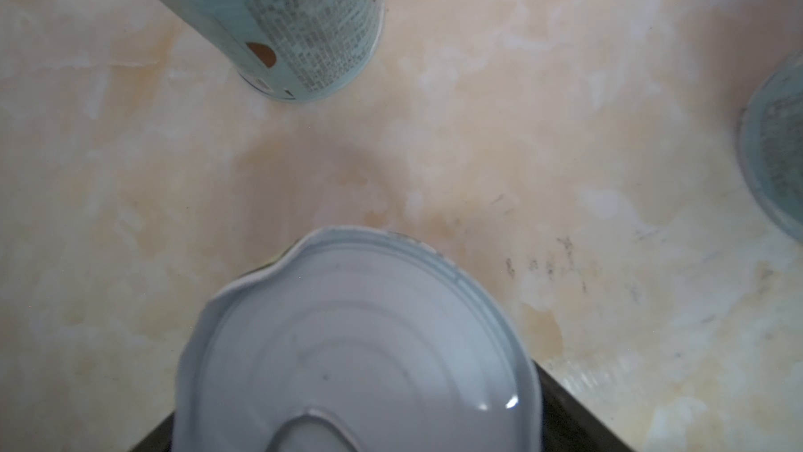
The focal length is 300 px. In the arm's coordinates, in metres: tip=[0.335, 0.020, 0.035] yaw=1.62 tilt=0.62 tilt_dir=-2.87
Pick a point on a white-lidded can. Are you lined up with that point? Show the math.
White-lidded can: pixel (354, 356)
Spot straight below the gripper: (372, 374)
Error right in the picture: about 0.002 m
Error up in the picture: about 0.017 m
Picture right, in the arm's axes = (cos(yaw), sin(yaw)) = (cos(1.62), sin(1.62)) = (-0.049, 0.999)
Picture up, in the arm's axes = (-sin(yaw), cos(yaw)) = (-0.999, -0.049)
Move = error right * picture right + error up * picture up = 0.002 * (-0.049, 0.999) + 0.017 * (-0.999, -0.049) = (-0.017, 0.001) m
New position = tip + move = (0.335, 0.020) + (-0.017, 0.001) = (0.318, 0.021) m
Distance to move = sqrt((-0.017)^2 + 0.001^2) = 0.017 m
Lined up (within 0.02 m)? 0.017 < 0.02, so yes
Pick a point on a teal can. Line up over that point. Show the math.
Teal can: pixel (294, 18)
Spot straight below the gripper: (372, 374)
Error right in the picture: about -0.020 m
Error up in the picture: about 0.099 m
Picture right, in the arm's axes = (cos(yaw), sin(yaw)) = (cos(1.62), sin(1.62)) = (-0.049, 0.999)
Picture up, in the arm's axes = (-sin(yaw), cos(yaw)) = (-0.999, -0.049)
Move = error right * picture right + error up * picture up = -0.020 * (-0.049, 0.999) + 0.099 * (-0.999, -0.049) = (-0.098, -0.025) m
New position = tip + move = (0.335, 0.020) + (-0.098, -0.025) = (0.237, -0.005) m
Distance to move = sqrt((-0.098)^2 + (-0.025)^2) = 0.101 m
Lined up to begin with (within 0.02 m)? 0.101 >= 0.02, so no
